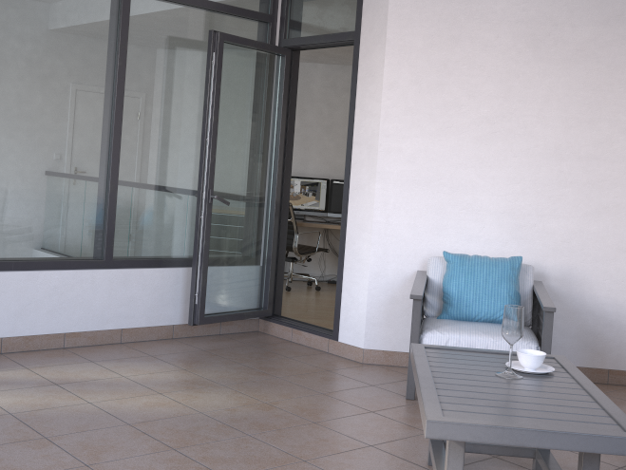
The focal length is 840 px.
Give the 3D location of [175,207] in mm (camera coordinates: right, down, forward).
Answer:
(-972, -196, 5973)

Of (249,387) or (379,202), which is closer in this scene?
(249,387)

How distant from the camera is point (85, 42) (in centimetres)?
541

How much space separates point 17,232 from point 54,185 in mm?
369

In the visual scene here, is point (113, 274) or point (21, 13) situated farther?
point (113, 274)

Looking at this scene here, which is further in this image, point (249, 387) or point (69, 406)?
point (249, 387)

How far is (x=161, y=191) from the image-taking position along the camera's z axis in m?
5.89

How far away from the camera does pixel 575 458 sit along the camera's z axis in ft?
12.9

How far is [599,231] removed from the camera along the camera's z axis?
5439 mm

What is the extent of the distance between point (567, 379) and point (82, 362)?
2.97 meters

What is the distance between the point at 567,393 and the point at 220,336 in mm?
3413

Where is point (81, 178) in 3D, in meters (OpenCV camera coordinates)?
(-1.50, -0.37, 5.49)

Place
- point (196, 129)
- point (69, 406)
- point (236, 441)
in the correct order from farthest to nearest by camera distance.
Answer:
point (196, 129) > point (69, 406) > point (236, 441)

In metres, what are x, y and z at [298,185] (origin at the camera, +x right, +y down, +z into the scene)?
(-0.17, -0.61, 10.29)

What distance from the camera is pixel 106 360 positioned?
524 centimetres

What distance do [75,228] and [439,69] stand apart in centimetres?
258

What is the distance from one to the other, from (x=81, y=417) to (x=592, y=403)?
234cm

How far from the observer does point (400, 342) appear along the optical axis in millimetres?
5594

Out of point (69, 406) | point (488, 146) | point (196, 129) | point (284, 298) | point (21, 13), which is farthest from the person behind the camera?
point (284, 298)

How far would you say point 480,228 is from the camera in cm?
550

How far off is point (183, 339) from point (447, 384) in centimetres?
312

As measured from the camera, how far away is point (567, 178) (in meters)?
5.43

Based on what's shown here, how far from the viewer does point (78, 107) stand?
5.43 meters
